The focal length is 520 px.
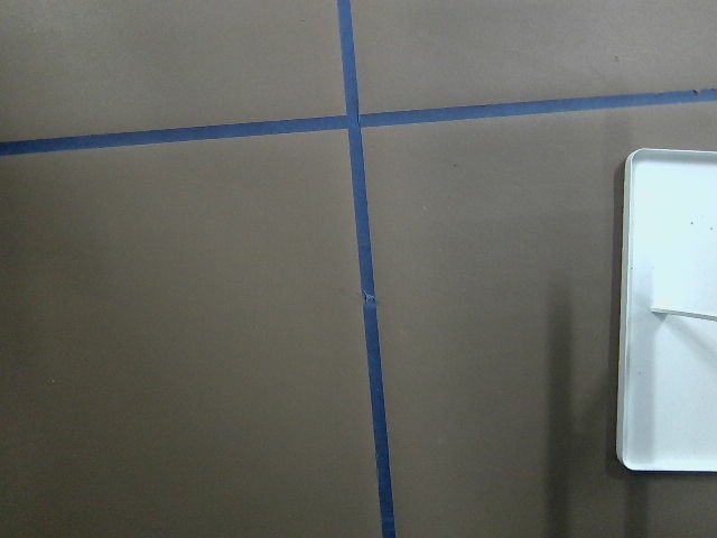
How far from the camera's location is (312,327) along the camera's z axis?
38.9 centimetres

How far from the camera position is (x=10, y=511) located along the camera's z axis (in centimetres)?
38.1

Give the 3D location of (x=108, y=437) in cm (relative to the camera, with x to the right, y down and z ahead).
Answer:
(-18.5, 12.2, 38.4)

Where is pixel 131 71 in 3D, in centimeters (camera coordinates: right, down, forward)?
(-17.0, -15.0, 38.8)

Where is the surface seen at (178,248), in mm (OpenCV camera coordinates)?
(-134, -18, 387)

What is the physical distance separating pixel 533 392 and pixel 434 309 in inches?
3.86

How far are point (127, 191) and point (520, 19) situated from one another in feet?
1.06

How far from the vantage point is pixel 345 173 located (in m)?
0.39

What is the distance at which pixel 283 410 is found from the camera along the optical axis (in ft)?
1.27

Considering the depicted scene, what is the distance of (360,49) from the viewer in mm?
394

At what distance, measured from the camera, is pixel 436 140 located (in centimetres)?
39.4

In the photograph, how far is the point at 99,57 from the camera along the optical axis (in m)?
0.39

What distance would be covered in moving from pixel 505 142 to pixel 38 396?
15.59 inches

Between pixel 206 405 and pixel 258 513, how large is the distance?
0.292 feet

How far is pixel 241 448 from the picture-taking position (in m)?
0.39

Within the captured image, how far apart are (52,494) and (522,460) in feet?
1.15

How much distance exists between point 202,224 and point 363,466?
8.53 inches

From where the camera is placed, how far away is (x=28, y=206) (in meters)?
0.38
